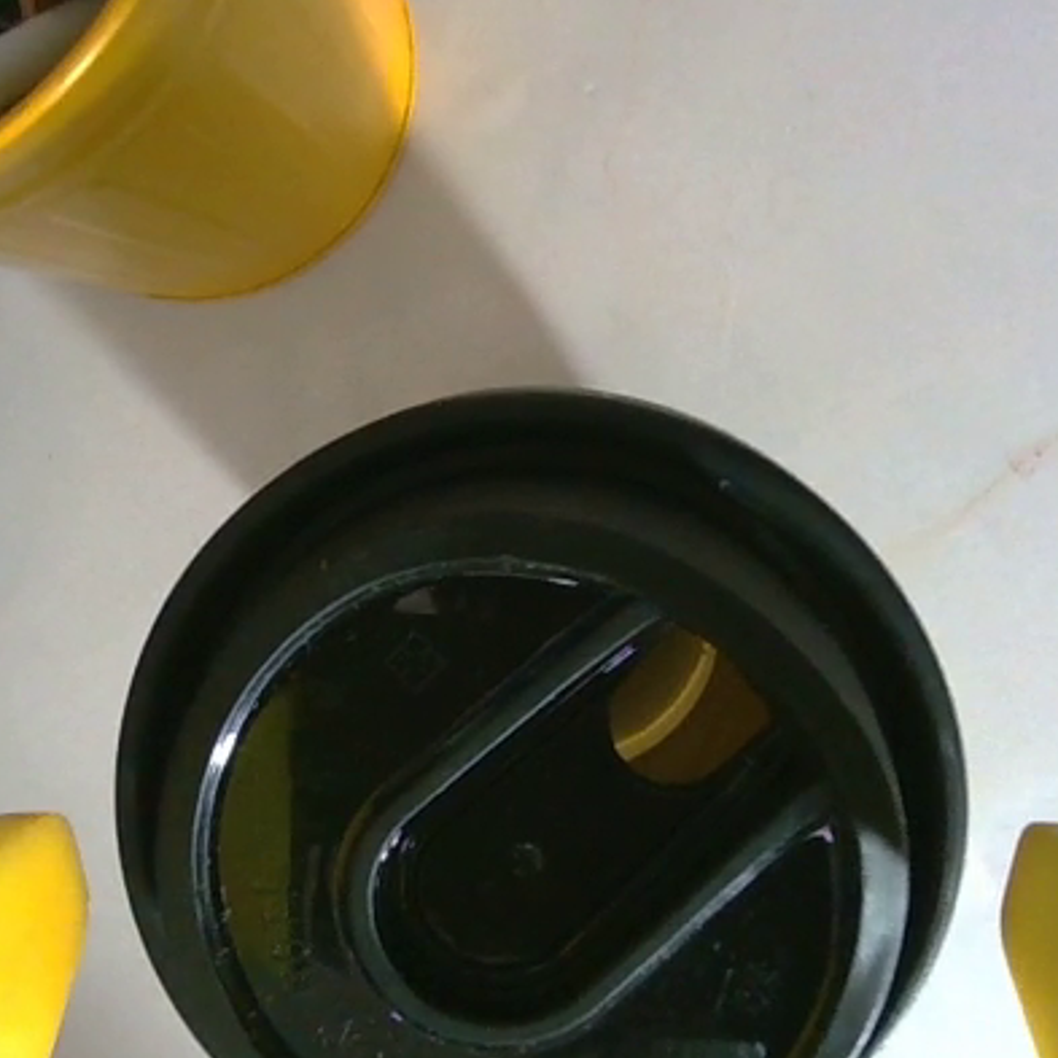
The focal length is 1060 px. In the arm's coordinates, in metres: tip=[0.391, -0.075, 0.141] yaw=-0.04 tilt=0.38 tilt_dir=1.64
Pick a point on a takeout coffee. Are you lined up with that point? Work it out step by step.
Takeout coffee: at (539, 790)
Spot straight below the gripper: (550, 845)
Error right in the picture ≈ -0.001 m
Error up in the picture ≈ 0.005 m
Picture right, in the arm's axes = (cos(yaw), sin(yaw)) = (cos(-0.04), sin(-0.04)) = (0.999, -0.040)
Picture up, in the arm's axes = (-sin(yaw), cos(yaw)) = (0.040, 0.999)
Move = error right * picture right + error up * picture up = -0.001 * (0.999, -0.040) + 0.005 * (0.040, 0.999) = (-0.001, 0.005) m
New position = tip + move = (0.391, -0.075) + (-0.001, 0.005) = (0.390, -0.070) m
Length of the move = sqrt((-0.001)^2 + 0.005^2) = 0.005 m
Lined up (within 0.02 m)? 0.005 < 0.02, so yes
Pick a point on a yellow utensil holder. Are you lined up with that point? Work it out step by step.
Yellow utensil holder: at (189, 90)
Spot straight below the gripper: (550, 845)
Error right in the picture ≈ -0.044 m
Error up in the picture ≈ 0.077 m
Picture right, in the arm's axes = (cos(yaw), sin(yaw)) = (cos(-0.04), sin(-0.04)) = (0.999, -0.040)
Picture up, in the arm's axes = (-sin(yaw), cos(yaw)) = (0.040, 0.999)
Move = error right * picture right + error up * picture up = -0.044 * (0.999, -0.040) + 0.077 * (0.040, 0.999) = (-0.041, 0.079) m
New position = tip + move = (0.391, -0.075) + (-0.041, 0.079) = (0.350, 0.004) m
Length of the move = sqrt((-0.041)^2 + 0.079^2) = 0.089 m
Lined up (within 0.02 m)? 0.089 >= 0.02, so no
